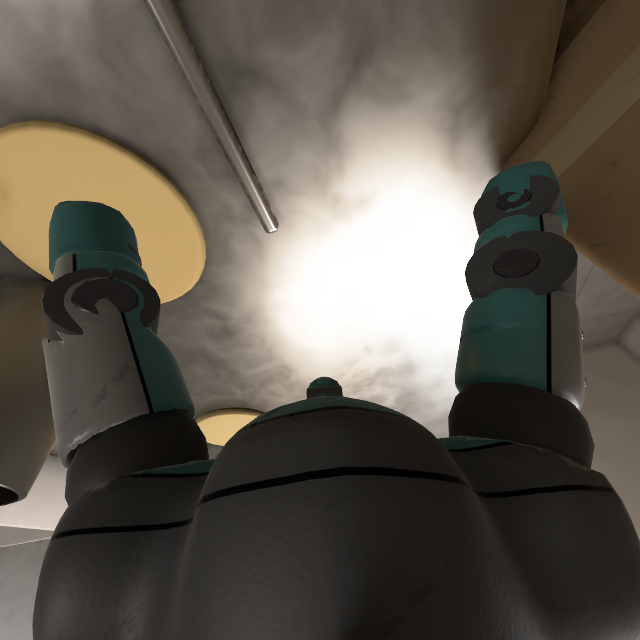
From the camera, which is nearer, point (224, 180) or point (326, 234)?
point (224, 180)

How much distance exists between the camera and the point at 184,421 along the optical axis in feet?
0.197

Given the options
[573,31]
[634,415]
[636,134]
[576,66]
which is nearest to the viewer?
[636,134]

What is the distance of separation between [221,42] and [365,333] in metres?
0.329

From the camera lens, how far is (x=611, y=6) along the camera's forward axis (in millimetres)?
204

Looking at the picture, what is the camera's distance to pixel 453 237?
30.3 cm

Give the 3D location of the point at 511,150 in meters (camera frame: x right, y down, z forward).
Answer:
(0.166, -0.147, 0.244)

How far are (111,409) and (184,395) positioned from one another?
14mm

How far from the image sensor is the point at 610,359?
188.4 cm

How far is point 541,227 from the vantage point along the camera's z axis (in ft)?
0.237

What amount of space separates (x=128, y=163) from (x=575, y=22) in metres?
0.532

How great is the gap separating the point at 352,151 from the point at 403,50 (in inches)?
2.66

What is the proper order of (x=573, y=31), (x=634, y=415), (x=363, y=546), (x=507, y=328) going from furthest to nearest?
(x=634, y=415), (x=573, y=31), (x=507, y=328), (x=363, y=546)

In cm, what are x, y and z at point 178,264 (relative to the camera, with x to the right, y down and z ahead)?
(-14.2, -5.6, 28.2)

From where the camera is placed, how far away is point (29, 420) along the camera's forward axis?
238 mm

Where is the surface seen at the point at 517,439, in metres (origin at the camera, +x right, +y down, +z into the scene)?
(0.035, 0.021, 0.050)

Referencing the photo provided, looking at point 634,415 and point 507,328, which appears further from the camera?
point 634,415

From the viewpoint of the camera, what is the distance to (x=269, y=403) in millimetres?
537

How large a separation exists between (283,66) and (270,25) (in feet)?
0.067

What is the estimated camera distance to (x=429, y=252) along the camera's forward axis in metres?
0.315

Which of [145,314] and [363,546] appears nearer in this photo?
[363,546]

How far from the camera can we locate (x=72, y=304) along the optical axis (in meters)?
0.063

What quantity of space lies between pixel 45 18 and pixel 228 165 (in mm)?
121
